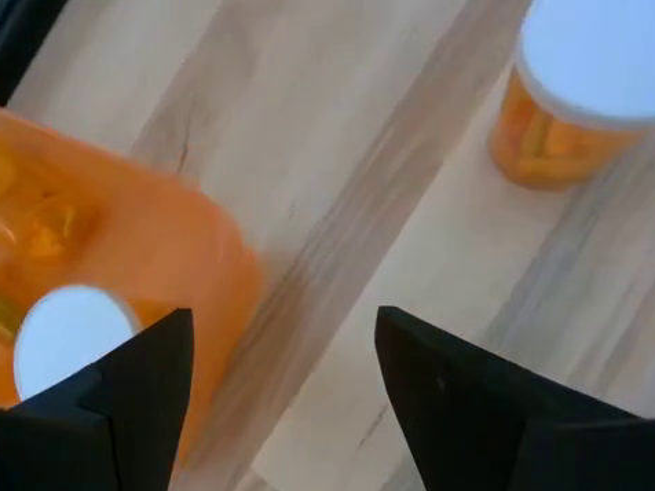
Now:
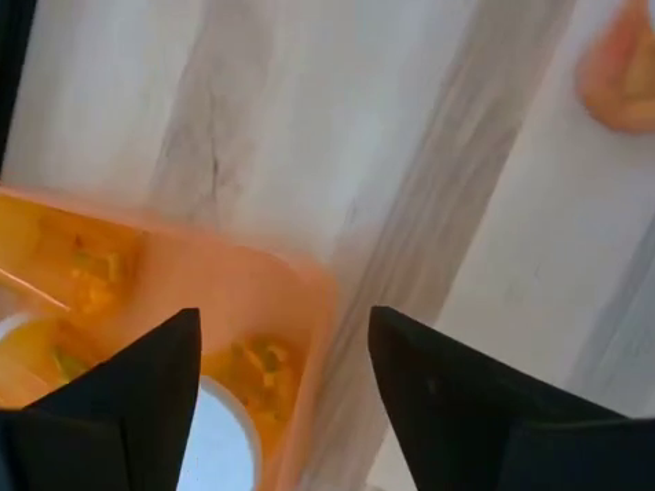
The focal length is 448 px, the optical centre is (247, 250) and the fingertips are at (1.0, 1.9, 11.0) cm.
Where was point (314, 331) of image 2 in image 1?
[234, 313]
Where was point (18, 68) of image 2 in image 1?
[39, 39]
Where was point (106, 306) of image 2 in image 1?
[53, 257]
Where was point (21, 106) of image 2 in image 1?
[32, 70]
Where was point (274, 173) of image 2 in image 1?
[233, 167]
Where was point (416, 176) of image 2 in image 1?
[350, 192]
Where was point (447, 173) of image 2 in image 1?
[375, 197]
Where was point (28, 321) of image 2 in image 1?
out of view
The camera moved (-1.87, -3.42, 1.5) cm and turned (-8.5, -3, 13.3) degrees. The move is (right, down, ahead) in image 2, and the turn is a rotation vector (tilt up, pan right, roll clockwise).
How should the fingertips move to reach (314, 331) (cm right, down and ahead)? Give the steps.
Same point in image 1: (234, 313)
Lens distortion: small
With the camera's turn undone = (234, 313) rotated by (8.5, 3, -13.3) degrees = (264, 245)
Parallax in y = 245 - 331 = -86 px
Pixels from centre = 245 - 250 = -5 px
Depth = (focal length * move down - pixels from centre * move ahead) / parallax = (448 * (-3.42) - (-5) * 1.5) / (-86) = (-1532.16 - (-7.5)) / (-86) = -1524.66 / (-86) = 17.7 cm
Right of the camera = (x - centre x) * depth / focal length = (314 - 247) * 17.7 / 448 = 2.6 cm
Down from the camera = (y - centre y) * depth / focal length = (331 - 250) * 17.7 / 448 = 3.2 cm
From the fingertips = (right, down, depth) - fingertips = (2.6, 3.2, 17.7) - (1.0, 1.9, 11.0) = (1.6, 1.3, 6.7) cm
Between the fingers? no
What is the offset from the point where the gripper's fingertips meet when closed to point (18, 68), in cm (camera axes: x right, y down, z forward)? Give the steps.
Same point in image 1: (39, 39)
Lens distortion: small
With the camera's turn undone = (39, 39) rotated by (8.5, 3, -13.3) degrees = (0, 15)
Parallax in y = 15 - 68 = -53 px
Pixels from centre = 15 - 250 = -235 px
Depth = (focal length * move down - pixels from centre * move ahead) / parallax = (448 * (-3.42) - (-235) * 1.5) / (-53) = (-1532.16 - (-352.5)) / (-53) = -1179.66 / (-53) = 22.3 cm
Right of the camera ≈ -11.6 cm
Down from the camera ≈ -9.2 cm
From the fingertips = (right, down, depth) - fingertips = (-11.6, -9.2, 22.3) - (1.0, 1.9, 11.0) = (-12.6, -11.1, 11.3) cm
Between the fingers? no
